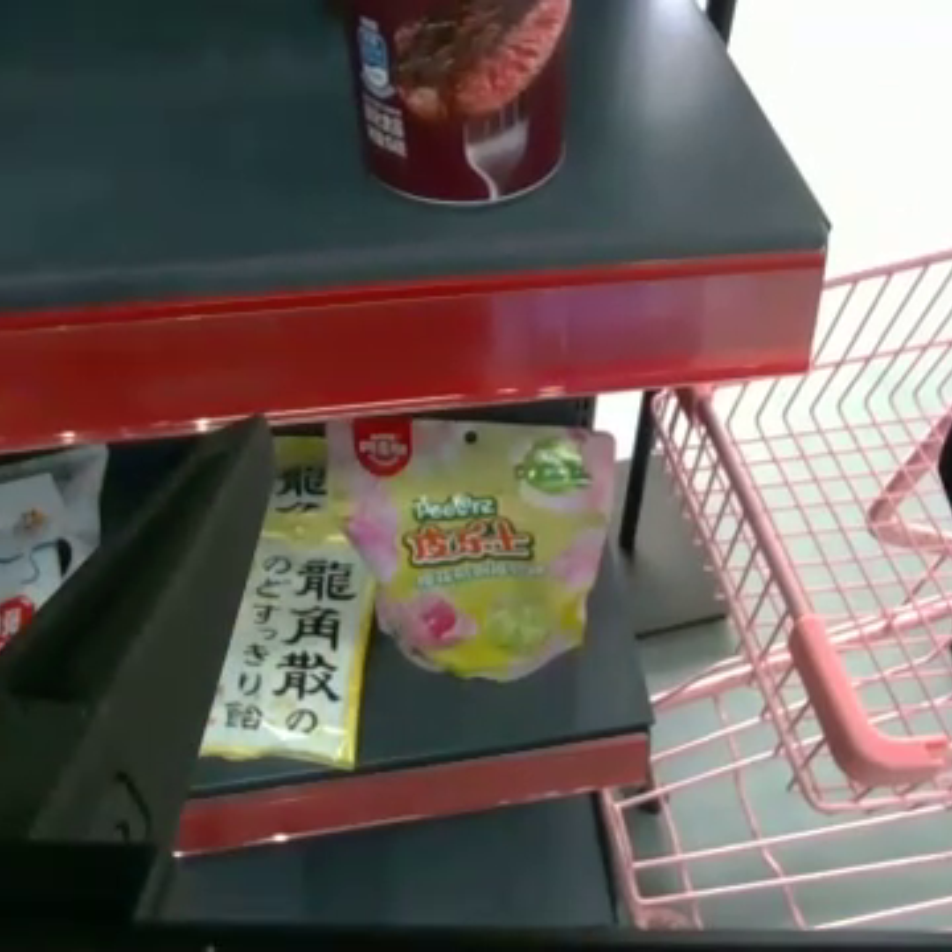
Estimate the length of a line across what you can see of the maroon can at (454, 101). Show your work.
Physical size ≈ 6.4 cm
Edges: (358, 101), (564, 101)
Size in the image = 564 − 358 = 206 px
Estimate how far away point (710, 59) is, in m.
0.35
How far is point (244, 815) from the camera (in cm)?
59.8
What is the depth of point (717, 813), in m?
1.00
